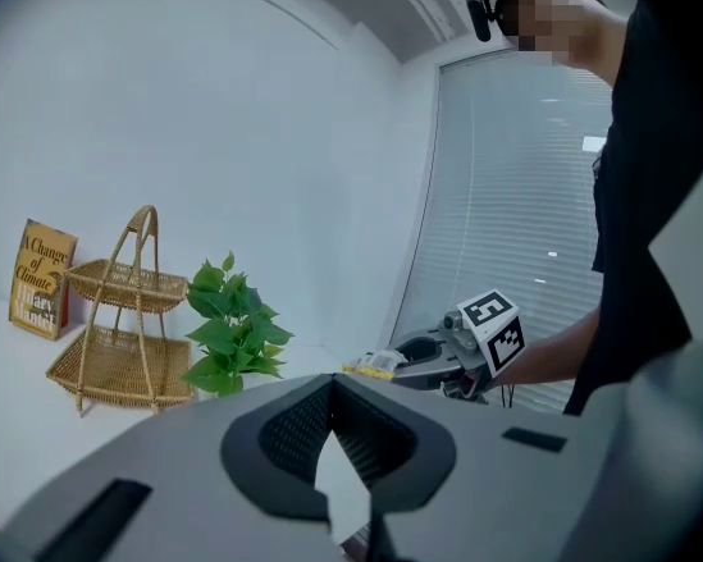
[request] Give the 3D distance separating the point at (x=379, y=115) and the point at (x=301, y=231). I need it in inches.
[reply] Somewhere around 30.0 inches.
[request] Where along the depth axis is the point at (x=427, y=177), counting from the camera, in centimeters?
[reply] 70.6 centimeters.
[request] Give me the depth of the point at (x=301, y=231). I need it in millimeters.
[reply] Maybe 665 millimeters.
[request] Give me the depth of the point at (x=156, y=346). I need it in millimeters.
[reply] It's about 309 millimeters away.
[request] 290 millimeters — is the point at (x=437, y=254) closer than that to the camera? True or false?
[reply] False.
